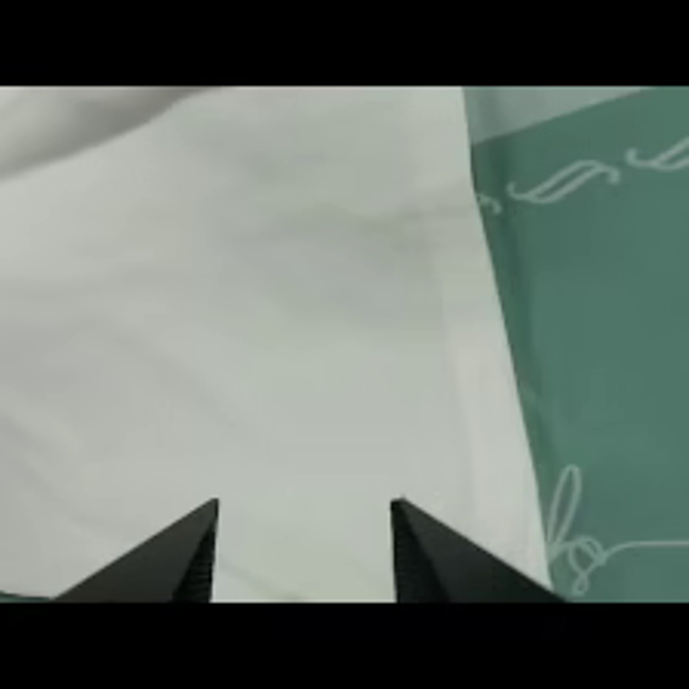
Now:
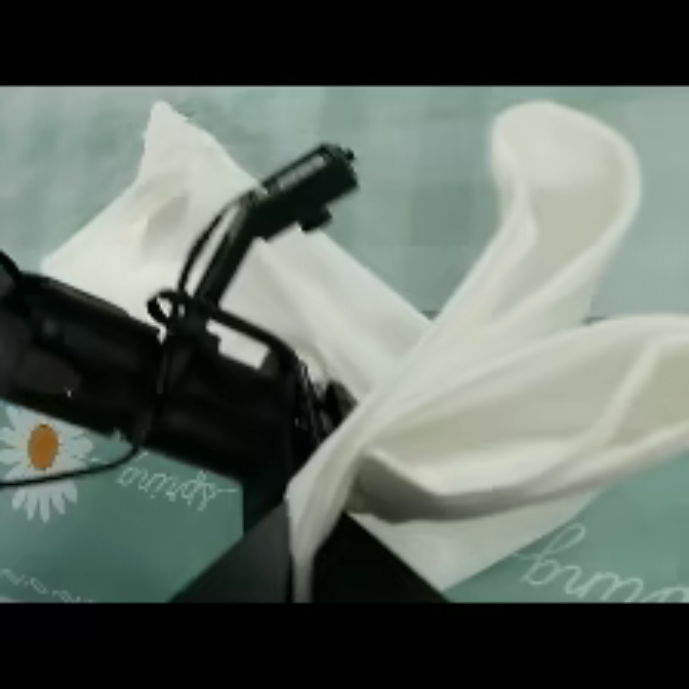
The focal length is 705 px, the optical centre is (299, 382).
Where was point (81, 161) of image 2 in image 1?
out of view
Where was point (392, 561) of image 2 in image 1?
on the gripper
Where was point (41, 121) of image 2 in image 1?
out of view
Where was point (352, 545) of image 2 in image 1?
on the gripper
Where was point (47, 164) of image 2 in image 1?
out of view
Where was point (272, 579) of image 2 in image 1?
on the gripper
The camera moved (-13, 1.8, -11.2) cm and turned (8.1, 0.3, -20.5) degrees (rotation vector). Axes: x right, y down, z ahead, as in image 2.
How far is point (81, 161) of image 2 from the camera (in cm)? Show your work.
Same point in image 1: out of view, so can't triangulate
Estimated depth ≈ 62.2 cm
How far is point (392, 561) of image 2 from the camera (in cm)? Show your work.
Same point in image 1: it moves with the camera, so can't triangulate
Estimated depth ≈ 15.1 cm
